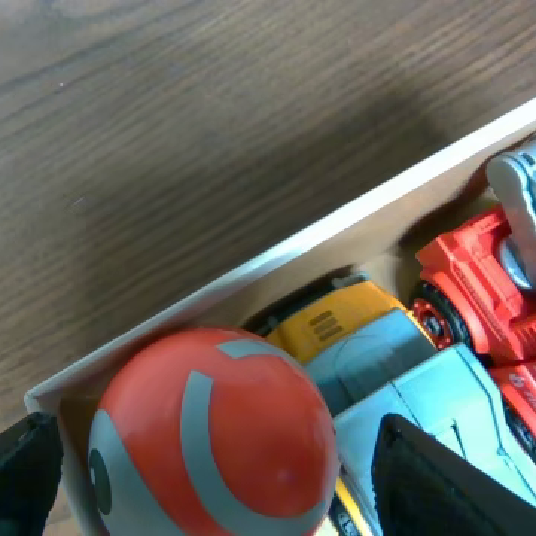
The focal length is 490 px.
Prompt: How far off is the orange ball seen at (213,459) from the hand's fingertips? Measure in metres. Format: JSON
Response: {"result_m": 0.007}

